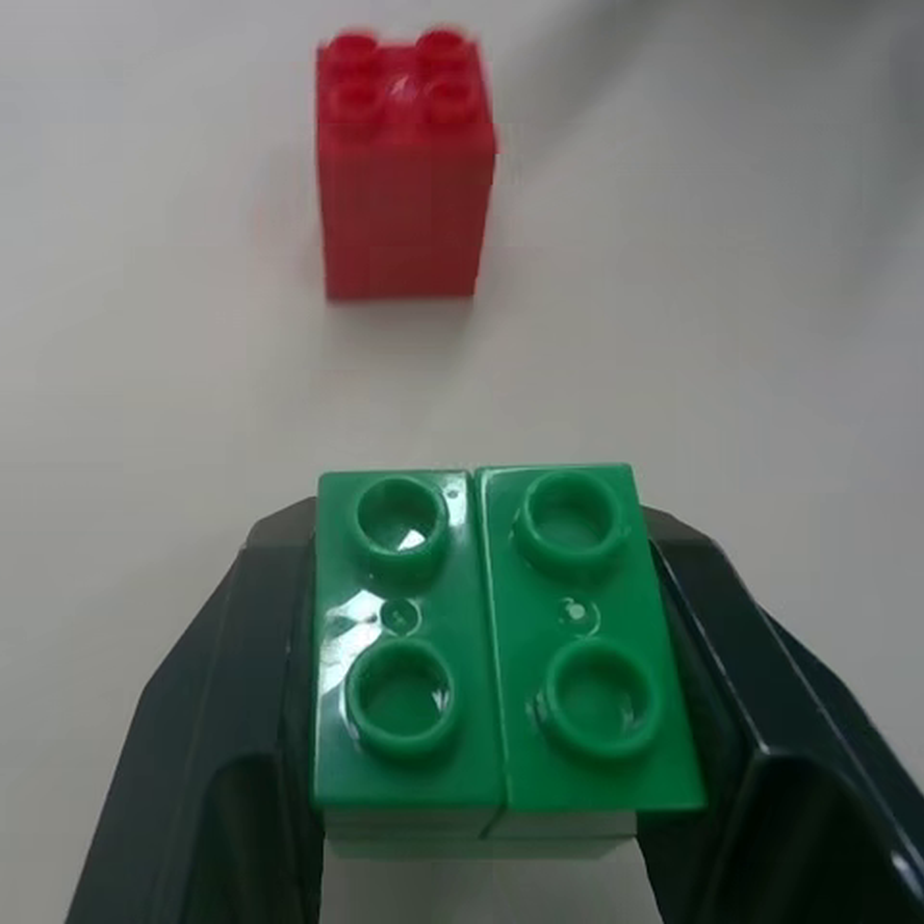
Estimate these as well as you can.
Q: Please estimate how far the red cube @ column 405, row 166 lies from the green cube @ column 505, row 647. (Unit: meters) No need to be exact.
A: around 0.09 m
